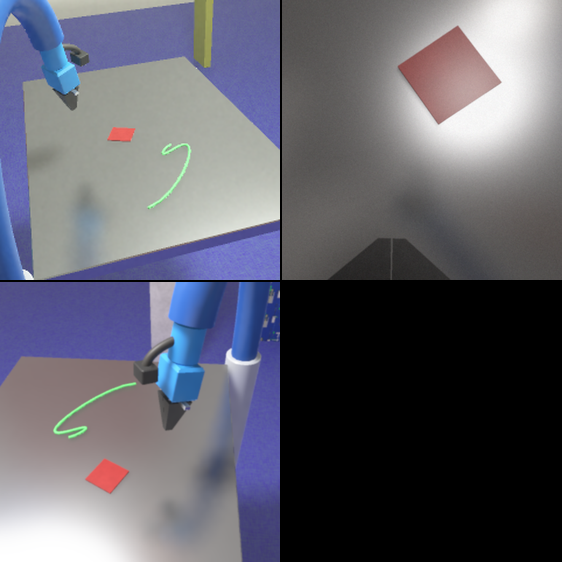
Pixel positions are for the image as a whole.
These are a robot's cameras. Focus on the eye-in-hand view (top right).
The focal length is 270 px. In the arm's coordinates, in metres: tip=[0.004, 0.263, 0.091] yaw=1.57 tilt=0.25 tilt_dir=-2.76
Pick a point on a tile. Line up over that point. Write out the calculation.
Tile: at (449, 74)
Spot straight below the gripper: (405, 209)
Offset right in the picture ≈ 0.034 m
Offset up in the picture ≈ 0.110 m
Picture right, in the arm's axes = (cos(yaw), sin(yaw)) = (cos(1.57), sin(1.57)) = (0.001, 1.000)
Picture up, in the arm's axes = (-sin(yaw), cos(yaw)) = (-1.000, 0.001)
Move = offset right · picture right + offset up · picture up = 0.034 · (0.001, 1.000) + 0.110 · (-1.000, 0.001) = (-0.110, 0.034) m
Goal = tip + move = (0.004, 0.263) + (-0.110, 0.034) = (-0.106, 0.297) m
Distance to move = √((-0.110)² + 0.034²) = 0.115 m
Lined up to begin with (within 0.02 m)? 0.115 ≥ 0.02, so no
